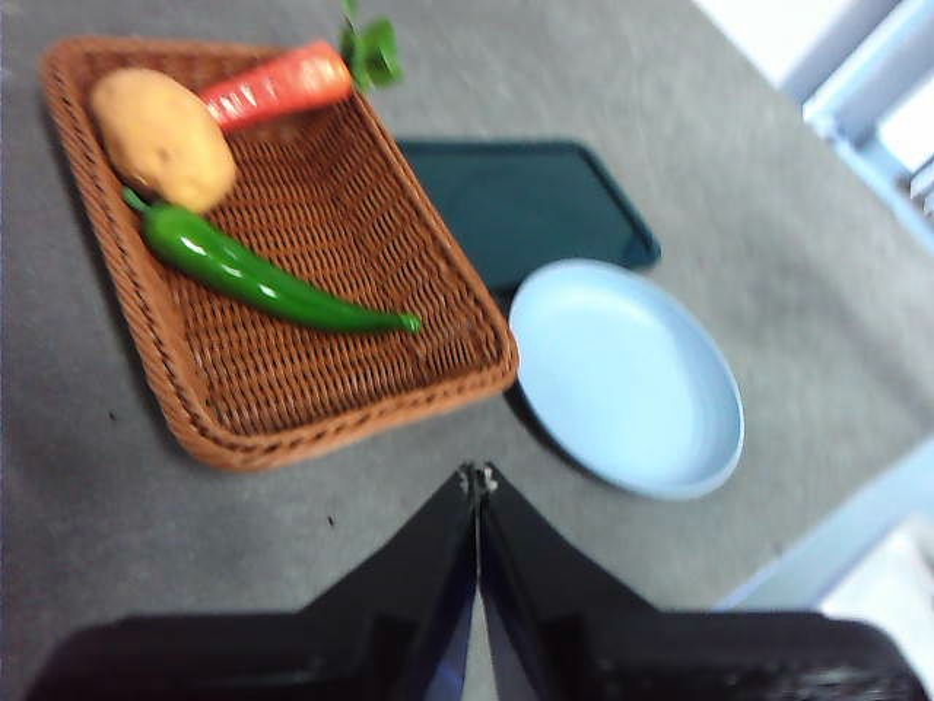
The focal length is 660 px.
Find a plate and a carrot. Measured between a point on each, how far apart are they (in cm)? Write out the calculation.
Plate: pixel (628, 380), depth ≈ 49.9 cm
Carrot: pixel (279, 86), depth ≈ 42.6 cm
Difference across the image ≈ 30.7 cm
Depth difference = 49.9 - 42.6 = 7.3 cm
Total distance = √(difference across the image² + depth difference²) = √(30.7² + 7.3²) = 31.6 cm
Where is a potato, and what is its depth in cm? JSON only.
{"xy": [162, 135], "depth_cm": 36.1}
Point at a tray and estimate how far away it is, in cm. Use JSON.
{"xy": [533, 197], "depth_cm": 57.6}
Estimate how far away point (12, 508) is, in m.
0.294
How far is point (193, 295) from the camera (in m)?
0.379
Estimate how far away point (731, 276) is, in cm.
64.1
